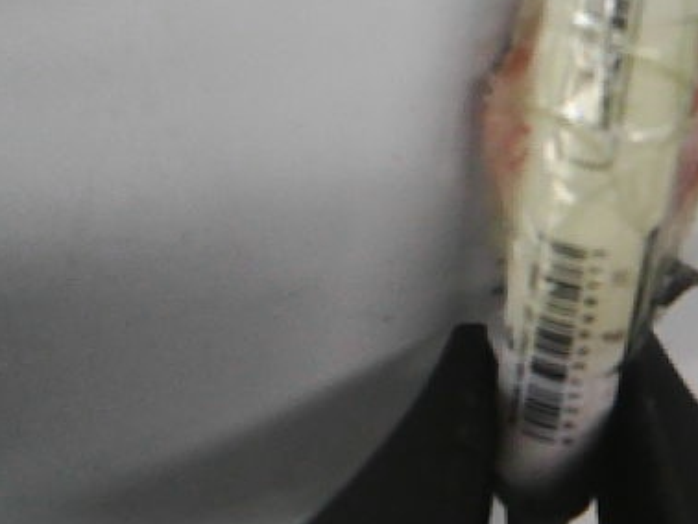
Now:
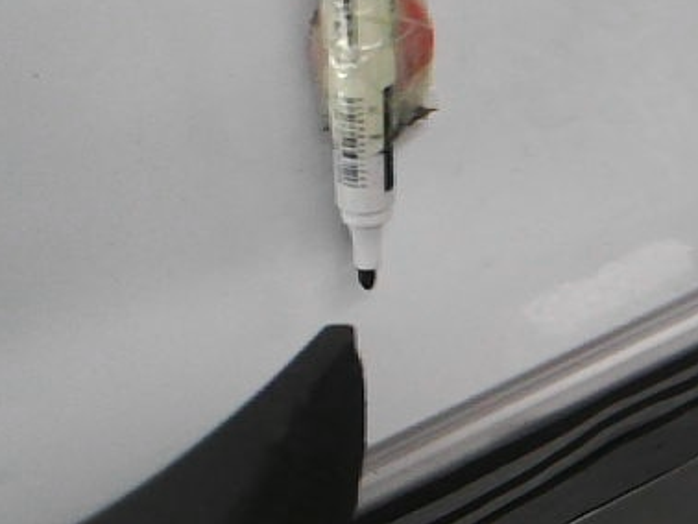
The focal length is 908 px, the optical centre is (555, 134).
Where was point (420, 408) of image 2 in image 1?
out of view
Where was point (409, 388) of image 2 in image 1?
out of view
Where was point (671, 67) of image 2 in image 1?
out of view
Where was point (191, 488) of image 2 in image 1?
on the gripper
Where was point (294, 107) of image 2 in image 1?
[427, 211]
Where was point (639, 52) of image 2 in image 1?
out of view
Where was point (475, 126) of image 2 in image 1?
out of view
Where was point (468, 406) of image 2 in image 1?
out of view
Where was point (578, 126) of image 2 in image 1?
out of view
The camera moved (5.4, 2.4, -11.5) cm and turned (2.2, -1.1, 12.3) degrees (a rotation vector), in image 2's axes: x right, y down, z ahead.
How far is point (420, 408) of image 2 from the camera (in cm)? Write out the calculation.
Same point in image 1: out of view, so can't triangulate
Estimated depth ≈ 27.9 cm
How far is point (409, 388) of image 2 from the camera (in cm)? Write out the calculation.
Same point in image 1: out of view, so can't triangulate
Estimated depth ≈ 27.5 cm
